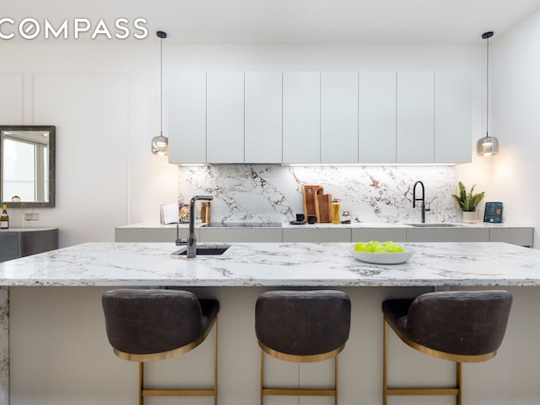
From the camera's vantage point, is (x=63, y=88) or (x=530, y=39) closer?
(x=530, y=39)

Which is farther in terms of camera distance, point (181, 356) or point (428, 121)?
point (428, 121)

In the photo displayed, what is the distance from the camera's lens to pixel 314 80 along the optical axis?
3335 mm

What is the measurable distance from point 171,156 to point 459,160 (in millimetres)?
3106

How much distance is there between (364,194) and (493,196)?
148 centimetres

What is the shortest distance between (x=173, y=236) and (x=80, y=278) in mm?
1865

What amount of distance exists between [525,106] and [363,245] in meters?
2.80

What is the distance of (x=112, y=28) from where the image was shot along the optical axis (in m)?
3.44

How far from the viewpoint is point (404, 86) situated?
3300 millimetres

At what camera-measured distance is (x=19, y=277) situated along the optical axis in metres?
1.29

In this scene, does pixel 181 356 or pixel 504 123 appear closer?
pixel 181 356

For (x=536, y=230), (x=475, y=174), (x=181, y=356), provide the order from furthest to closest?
(x=475, y=174)
(x=536, y=230)
(x=181, y=356)

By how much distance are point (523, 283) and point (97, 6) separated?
12.8ft

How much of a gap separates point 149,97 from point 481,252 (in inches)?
144

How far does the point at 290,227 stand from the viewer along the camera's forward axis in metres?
3.14

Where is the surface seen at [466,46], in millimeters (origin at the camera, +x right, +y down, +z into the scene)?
(2328, -1844, 3622)

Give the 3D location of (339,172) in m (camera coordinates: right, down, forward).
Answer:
(0.83, -0.36, 3.71)

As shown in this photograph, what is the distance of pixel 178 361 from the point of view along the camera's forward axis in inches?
64.1

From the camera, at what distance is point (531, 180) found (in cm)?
300

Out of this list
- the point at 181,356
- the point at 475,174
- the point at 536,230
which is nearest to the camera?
the point at 181,356

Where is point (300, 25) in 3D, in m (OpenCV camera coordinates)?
(0.33, -1.89, 3.31)

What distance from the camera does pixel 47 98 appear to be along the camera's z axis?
3.77m

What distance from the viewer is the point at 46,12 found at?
10.4 ft
